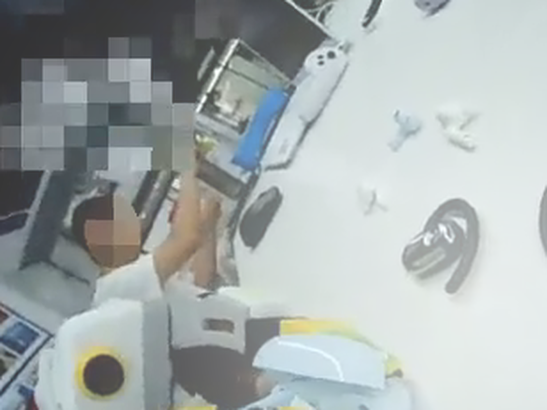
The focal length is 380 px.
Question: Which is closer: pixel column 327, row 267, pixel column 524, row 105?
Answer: pixel column 524, row 105

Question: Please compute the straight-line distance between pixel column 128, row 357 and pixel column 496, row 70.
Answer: roughly 25.0 cm

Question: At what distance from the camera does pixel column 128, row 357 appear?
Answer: roughly 17.1 cm

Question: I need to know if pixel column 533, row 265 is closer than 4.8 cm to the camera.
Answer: no

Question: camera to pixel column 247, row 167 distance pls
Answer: roughly 120.7 cm

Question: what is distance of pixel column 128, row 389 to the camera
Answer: roughly 16.6 cm

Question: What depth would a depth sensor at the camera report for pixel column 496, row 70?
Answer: roughly 17.1 cm

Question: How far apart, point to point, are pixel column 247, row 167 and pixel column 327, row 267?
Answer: roughly 95.7 cm

